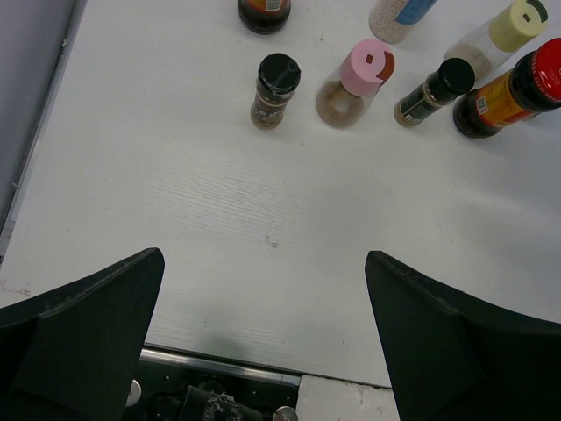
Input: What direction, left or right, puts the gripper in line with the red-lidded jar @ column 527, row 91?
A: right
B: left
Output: A
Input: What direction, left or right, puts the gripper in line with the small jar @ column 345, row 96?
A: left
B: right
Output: B
